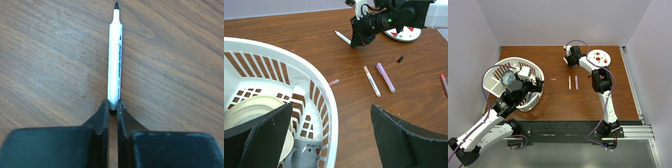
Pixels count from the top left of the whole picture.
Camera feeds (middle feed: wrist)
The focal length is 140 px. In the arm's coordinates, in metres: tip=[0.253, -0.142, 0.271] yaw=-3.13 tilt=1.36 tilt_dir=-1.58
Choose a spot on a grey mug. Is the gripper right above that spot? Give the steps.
Grey mug: pixel (306, 154)
Where the gripper would land: (324, 137)
Gap right in the picture ≈ -0.036 m
Gap up in the picture ≈ -0.038 m
Picture right, in the arm's axes = (cos(yaw), sin(yaw)) = (cos(-3.13), sin(-3.13)) = (-1.000, -0.012)
Picture up, in the arm's axes = (-sin(yaw), cos(yaw)) = (0.012, -1.000)
Move = gap right × picture right + gap up × picture up = -0.036 × (-1.000, -0.012) + (-0.038) × (0.012, -1.000) = (0.036, 0.038) m
Goal = tip + move = (0.253, -0.142) + (0.036, 0.038) = (0.289, -0.104) m
Length of the move = √(0.036² + 0.038²) = 0.052 m
Lined up (within 0.02 m)? 0.052 ≥ 0.02, so no
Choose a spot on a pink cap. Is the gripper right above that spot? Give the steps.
Pink cap: pixel (333, 83)
Where the gripper would land: (324, 137)
Gap right in the picture ≈ 0.023 m
Gap up in the picture ≈ 0.176 m
Picture right, in the arm's axes = (cos(yaw), sin(yaw)) = (cos(-3.13), sin(-3.13)) = (-1.000, -0.012)
Picture up, in the arm's axes = (-sin(yaw), cos(yaw)) = (0.012, -1.000)
Move = gap right × picture right + gap up × picture up = 0.023 × (-1.000, -0.012) + 0.176 × (0.012, -1.000) = (-0.021, -0.176) m
Goal = tip + move = (0.253, -0.142) + (-0.021, -0.176) = (0.232, -0.318) m
Length of the move = √((-0.021)² + (-0.176)²) = 0.177 m
Lined up (within 0.02 m)? 0.177 ≥ 0.02, so no
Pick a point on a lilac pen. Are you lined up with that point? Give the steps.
Lilac pen: pixel (385, 77)
Where the gripper would land: (324, 137)
Gap right in the picture ≈ 0.204 m
Gap up in the picture ≈ 0.206 m
Picture right, in the arm's axes = (cos(yaw), sin(yaw)) = (cos(-3.13), sin(-3.13)) = (-1.000, -0.012)
Picture up, in the arm's axes = (-sin(yaw), cos(yaw)) = (0.012, -1.000)
Move = gap right × picture right + gap up × picture up = 0.204 × (-1.000, -0.012) + 0.206 × (0.012, -1.000) = (-0.202, -0.208) m
Goal = tip + move = (0.253, -0.142) + (-0.202, -0.208) = (0.051, -0.350) m
Length of the move = √((-0.202)² + (-0.208)²) = 0.290 m
Lined up (within 0.02 m)? 0.290 ≥ 0.02, so no
